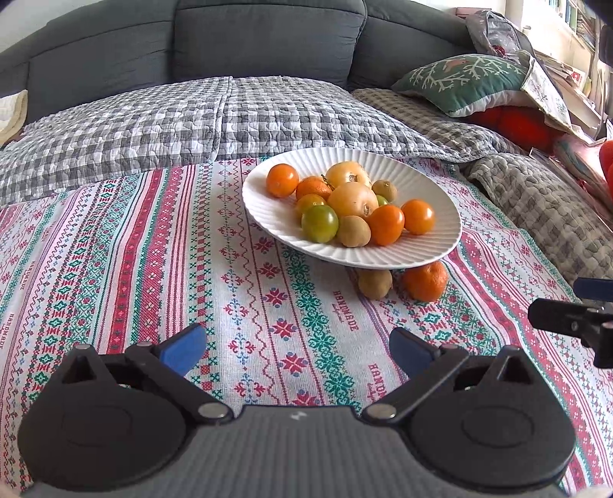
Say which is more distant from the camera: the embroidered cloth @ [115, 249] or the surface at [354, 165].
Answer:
The surface at [354, 165] is deeper.
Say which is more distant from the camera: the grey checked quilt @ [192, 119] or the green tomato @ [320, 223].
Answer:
The grey checked quilt is deeper.
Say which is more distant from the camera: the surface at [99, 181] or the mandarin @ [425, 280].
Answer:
The surface at [99, 181] is deeper.
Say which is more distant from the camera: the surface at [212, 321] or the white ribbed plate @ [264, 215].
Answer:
The white ribbed plate @ [264, 215] is deeper.
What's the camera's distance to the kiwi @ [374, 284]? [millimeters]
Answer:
The kiwi @ [374, 284] sits about 213 millimeters away.
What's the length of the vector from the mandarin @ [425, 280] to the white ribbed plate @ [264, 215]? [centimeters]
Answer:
Roughly 14.2 centimeters in a straight line.
